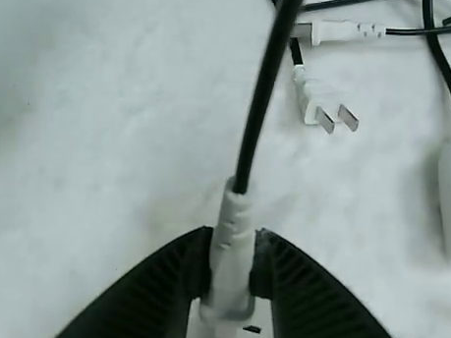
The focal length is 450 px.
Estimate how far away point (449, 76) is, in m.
0.223
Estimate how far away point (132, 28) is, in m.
0.297
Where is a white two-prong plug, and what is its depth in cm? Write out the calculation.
Location: (319, 104)
Edges: (306, 123), (332, 89)
Span in pixels = sqrt((332 - 306)**2 + (123 - 89)**2) = 43 px
True span ~ 2.1 cm
Distance from the camera = focal length * true span / span in pixels = 450 * 2.1 / 43 = 22.0 cm
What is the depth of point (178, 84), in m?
0.263
